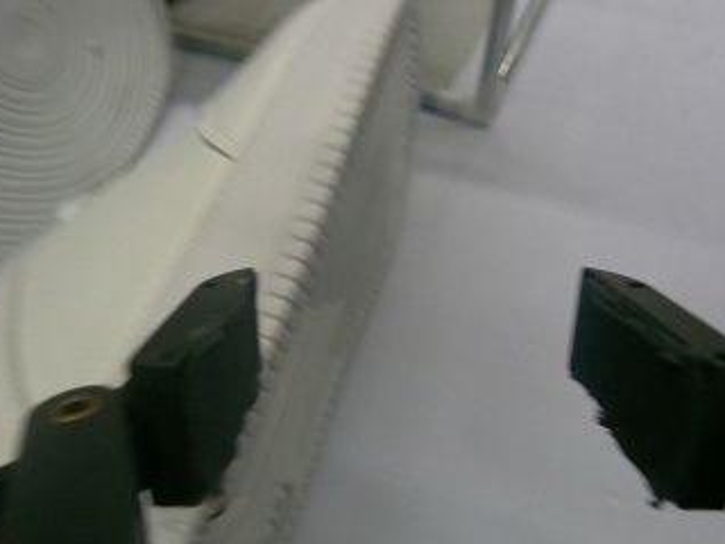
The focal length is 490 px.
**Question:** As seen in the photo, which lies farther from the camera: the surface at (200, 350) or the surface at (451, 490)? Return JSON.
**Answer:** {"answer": "surface at (451, 490)"}

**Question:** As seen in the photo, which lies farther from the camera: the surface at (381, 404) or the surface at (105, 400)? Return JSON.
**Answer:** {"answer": "surface at (381, 404)"}

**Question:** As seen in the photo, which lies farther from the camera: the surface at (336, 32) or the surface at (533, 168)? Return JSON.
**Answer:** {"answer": "surface at (533, 168)"}

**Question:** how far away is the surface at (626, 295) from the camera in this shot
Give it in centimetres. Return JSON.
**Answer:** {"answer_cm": 8.3}

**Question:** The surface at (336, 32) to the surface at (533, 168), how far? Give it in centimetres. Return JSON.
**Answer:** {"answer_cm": 14.2}

